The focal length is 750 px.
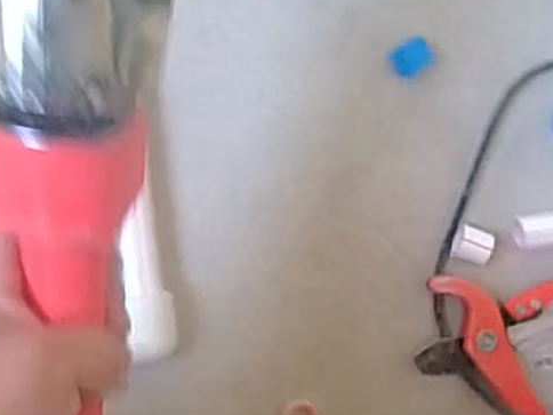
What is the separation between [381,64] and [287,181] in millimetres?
112

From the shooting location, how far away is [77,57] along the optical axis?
0.881 ft

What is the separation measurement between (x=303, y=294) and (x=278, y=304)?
21 mm

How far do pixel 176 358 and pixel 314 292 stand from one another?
114 millimetres

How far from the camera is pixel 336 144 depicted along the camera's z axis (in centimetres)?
55.9

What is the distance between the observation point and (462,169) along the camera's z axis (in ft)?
1.839

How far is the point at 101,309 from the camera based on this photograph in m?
0.331

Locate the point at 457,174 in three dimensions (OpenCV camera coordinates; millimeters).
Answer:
(138, -25, 561)

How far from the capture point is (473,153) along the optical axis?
1.835ft

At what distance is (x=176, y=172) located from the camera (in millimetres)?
542

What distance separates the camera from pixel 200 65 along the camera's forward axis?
539 mm

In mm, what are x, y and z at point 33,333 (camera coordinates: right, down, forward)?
(-95, 50, 296)

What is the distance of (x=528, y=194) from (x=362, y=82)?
0.504 feet

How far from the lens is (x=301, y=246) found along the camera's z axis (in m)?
0.563

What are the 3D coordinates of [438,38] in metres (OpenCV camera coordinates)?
(0.123, -0.127, 0.565)

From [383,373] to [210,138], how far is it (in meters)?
0.219

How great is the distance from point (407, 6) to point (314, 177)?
0.147 metres

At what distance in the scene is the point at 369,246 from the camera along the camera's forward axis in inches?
22.31
